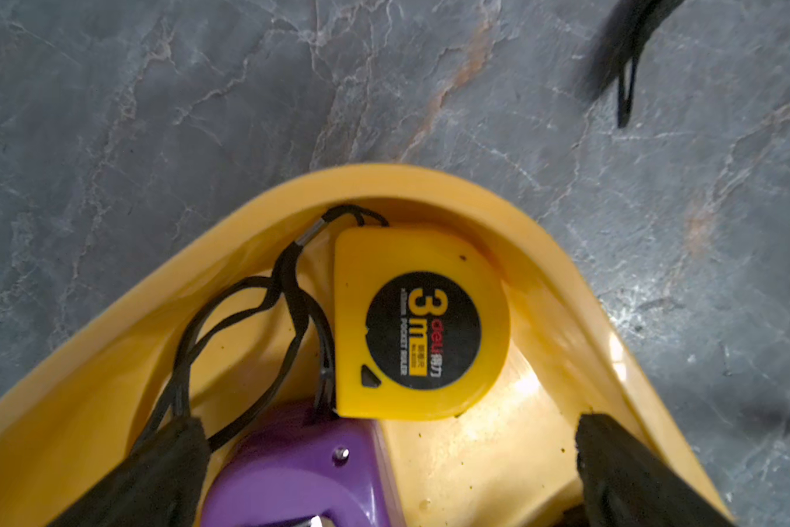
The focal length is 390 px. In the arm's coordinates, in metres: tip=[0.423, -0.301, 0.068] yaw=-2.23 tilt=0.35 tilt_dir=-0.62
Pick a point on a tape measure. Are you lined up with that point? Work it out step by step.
Tape measure: at (422, 315)
Spot straight below the gripper: (381, 382)
Offset right in the image ~ 0.013 m
Offset up in the image ~ 0.020 m
Image right, in the arm's axes = (cos(yaw), sin(yaw)) = (cos(-2.23), sin(-2.23)) = (-0.612, -0.790)
Image up, in the arm's axes = (-sin(yaw), cos(yaw)) = (0.790, -0.612)
Move = offset right * image right + offset up * image up = 0.013 * (-0.612, -0.790) + 0.020 * (0.790, -0.612) = (0.008, -0.023) m
New position = tip + move = (0.423, -0.301) + (0.008, -0.023) = (0.431, -0.324) m
Length of the move = sqrt(0.008**2 + (-0.023)**2) = 0.024 m
Lined up (within 0.02 m)? 0.024 >= 0.02, so no
